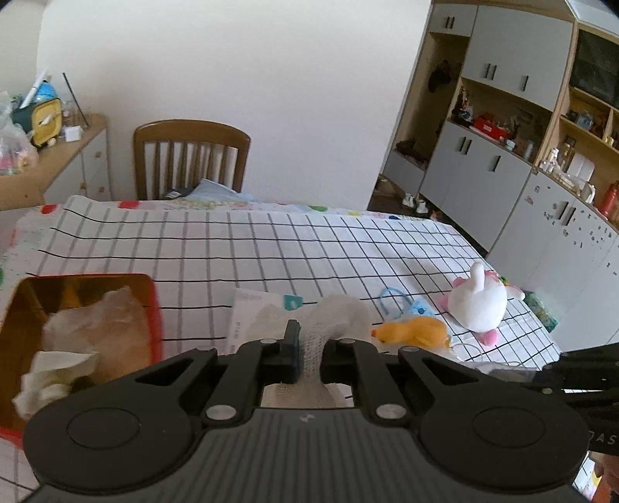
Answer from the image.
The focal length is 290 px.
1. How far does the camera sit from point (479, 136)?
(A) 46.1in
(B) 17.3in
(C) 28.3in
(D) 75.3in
(D)
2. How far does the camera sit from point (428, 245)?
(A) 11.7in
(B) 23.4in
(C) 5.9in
(B)
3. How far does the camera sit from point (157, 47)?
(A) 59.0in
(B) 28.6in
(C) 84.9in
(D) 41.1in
(B)
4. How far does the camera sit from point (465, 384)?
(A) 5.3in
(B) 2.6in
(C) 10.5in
(B)
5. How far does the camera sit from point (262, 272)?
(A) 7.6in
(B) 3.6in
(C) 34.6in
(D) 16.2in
(D)
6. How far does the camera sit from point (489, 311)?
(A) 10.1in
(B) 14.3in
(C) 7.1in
(B)
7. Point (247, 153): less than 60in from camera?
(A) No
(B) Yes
(B)
